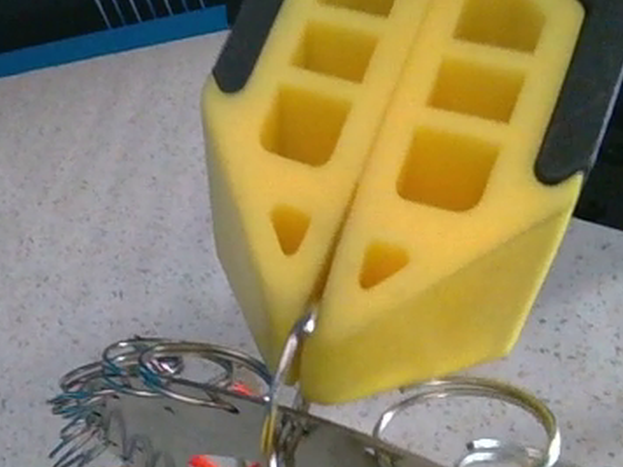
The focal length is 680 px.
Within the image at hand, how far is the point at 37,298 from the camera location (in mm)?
467

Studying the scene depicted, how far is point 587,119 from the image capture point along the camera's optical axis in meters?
0.086

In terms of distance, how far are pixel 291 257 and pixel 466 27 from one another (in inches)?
1.64

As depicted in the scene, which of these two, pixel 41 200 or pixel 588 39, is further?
pixel 41 200

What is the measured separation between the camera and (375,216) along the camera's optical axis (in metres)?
0.084

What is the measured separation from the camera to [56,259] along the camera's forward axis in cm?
49.0

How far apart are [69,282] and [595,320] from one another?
0.334 m

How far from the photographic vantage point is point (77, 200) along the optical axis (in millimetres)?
531

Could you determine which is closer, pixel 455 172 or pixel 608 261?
pixel 455 172

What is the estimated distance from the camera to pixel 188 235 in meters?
0.476

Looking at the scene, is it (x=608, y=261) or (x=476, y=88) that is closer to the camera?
(x=476, y=88)

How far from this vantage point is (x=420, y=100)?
90mm

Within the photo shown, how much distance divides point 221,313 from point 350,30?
34.1 centimetres

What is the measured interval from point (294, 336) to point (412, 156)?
0.092 feet

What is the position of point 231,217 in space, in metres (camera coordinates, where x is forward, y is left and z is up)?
(0.090, 0.011, 0.002)

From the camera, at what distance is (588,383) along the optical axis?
13.53 inches

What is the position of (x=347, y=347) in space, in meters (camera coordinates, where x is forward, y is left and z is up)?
(0.081, -0.004, -0.013)
